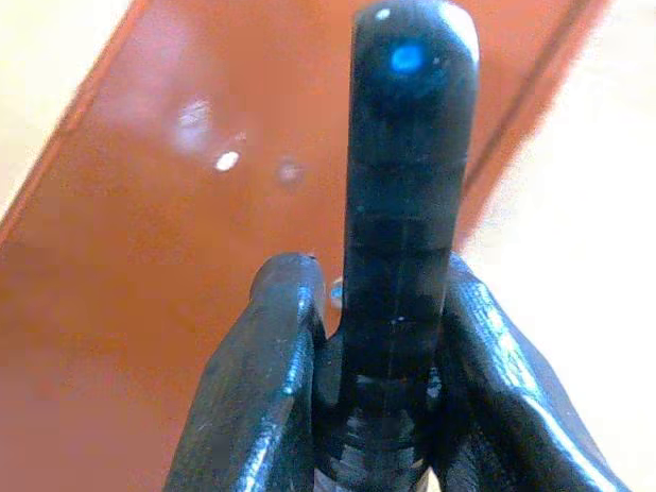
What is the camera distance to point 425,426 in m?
0.068

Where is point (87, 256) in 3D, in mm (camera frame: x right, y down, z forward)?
(-468, 20, 842)

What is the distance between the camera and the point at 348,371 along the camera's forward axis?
0.213ft

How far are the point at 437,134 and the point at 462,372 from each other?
0.113 feet

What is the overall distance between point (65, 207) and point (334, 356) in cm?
98.4

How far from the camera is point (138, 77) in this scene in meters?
0.881

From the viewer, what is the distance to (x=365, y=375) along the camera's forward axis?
6.4 centimetres

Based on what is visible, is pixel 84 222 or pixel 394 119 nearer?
pixel 394 119

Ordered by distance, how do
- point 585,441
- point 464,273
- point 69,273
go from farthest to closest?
point 69,273 → point 464,273 → point 585,441

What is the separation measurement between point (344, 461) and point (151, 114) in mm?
908

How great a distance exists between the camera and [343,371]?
0.066 meters

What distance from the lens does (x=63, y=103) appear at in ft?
3.177

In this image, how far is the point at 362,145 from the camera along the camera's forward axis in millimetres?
57

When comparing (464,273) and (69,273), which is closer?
(464,273)

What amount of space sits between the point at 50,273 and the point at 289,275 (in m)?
0.963

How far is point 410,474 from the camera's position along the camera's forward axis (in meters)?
0.071

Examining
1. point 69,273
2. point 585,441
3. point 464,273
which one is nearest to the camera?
point 585,441

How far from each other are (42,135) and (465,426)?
1.169m

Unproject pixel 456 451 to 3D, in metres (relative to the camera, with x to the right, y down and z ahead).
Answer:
(0.019, 0.031, 0.065)

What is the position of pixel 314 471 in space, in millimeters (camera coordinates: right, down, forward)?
(-2, 37, 71)

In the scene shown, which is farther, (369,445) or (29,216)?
(29,216)

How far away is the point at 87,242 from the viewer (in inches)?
33.41
